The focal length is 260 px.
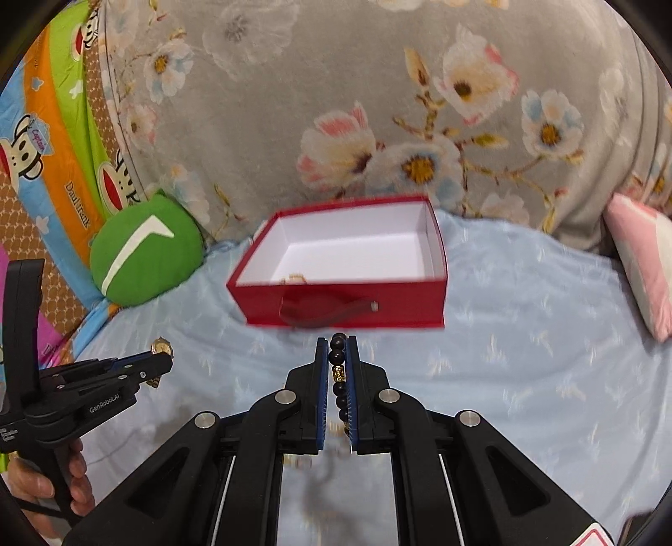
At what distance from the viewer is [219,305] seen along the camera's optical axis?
19.21 inches

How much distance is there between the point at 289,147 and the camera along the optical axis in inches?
19.45

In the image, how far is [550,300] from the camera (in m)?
0.344

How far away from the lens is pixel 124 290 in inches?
20.24

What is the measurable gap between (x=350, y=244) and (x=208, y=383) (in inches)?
15.29

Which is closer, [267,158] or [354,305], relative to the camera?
[354,305]

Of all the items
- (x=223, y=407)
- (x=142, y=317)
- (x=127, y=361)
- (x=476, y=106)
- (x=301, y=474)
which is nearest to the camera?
(x=127, y=361)

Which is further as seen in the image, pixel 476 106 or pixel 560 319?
pixel 476 106

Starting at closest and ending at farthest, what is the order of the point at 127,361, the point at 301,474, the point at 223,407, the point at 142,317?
the point at 127,361 → the point at 301,474 → the point at 223,407 → the point at 142,317

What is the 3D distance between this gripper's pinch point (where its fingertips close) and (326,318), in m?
0.217

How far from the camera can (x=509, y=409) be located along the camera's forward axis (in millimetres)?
226

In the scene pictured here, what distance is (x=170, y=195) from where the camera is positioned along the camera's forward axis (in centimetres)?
62.1

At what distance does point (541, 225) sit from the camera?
1.503 feet

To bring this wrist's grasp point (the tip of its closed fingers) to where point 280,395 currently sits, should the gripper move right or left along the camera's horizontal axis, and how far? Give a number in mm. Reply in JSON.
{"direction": "left", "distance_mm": 20}

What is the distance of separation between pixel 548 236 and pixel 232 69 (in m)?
0.767

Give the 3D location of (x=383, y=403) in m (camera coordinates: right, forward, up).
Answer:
(0.015, 0.075, -0.038)

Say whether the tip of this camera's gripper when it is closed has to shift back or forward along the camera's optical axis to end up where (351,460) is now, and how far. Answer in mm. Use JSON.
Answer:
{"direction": "forward", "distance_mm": 93}

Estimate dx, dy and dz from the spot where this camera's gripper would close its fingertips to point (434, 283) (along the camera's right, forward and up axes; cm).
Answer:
(11.7, 17.5, 3.5)

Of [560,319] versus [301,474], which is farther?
[560,319]

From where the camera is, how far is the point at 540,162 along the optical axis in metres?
0.377

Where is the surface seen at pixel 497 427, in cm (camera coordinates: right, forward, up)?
(17.5, 21.2, -15.9)

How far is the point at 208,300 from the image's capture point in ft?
1.665

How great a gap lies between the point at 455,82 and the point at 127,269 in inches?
33.42

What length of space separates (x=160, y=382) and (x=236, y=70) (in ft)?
1.968

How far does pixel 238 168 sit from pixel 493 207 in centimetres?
59.6

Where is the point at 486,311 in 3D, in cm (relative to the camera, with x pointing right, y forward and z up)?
(23.5, 36.2, -4.7)

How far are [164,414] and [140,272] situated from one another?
16.78 inches
